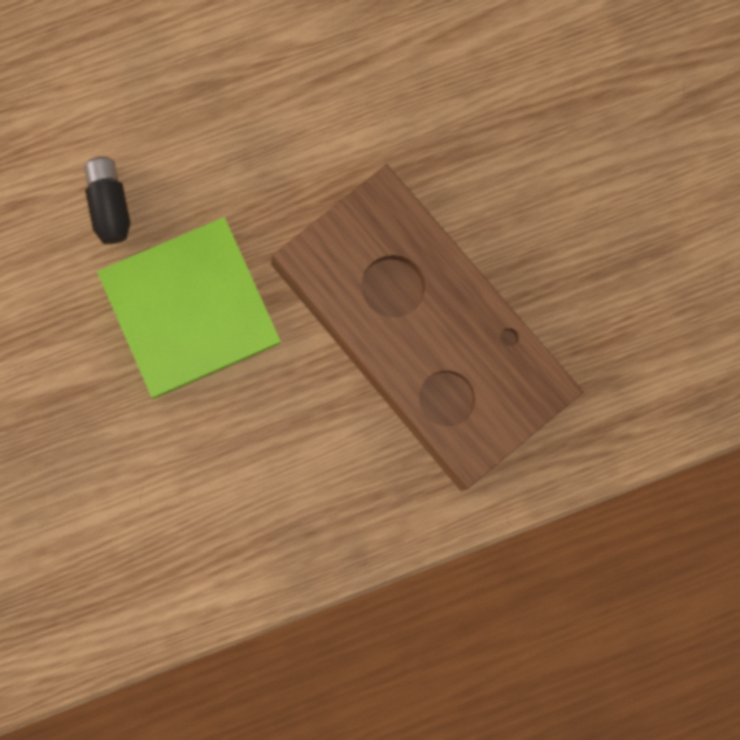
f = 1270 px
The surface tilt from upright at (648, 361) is 90°.
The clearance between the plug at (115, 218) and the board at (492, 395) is 2.7 inches.
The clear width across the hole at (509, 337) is 0.3 inches.
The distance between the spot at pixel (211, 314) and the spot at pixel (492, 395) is 5.3 inches.
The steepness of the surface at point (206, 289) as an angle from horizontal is 0°.
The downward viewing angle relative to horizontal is 79°.
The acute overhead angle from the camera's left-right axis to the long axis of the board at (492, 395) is 50°.
